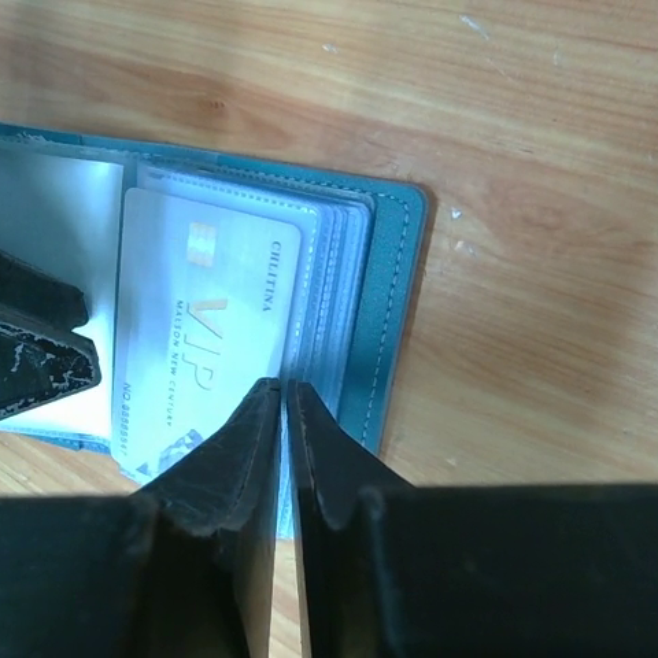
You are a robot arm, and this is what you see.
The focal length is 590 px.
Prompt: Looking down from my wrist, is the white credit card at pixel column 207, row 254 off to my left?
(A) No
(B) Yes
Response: B

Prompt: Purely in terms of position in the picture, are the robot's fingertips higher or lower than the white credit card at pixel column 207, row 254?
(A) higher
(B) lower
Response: B

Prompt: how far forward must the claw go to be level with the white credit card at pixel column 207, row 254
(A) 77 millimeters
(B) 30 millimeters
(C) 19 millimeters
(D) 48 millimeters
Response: B

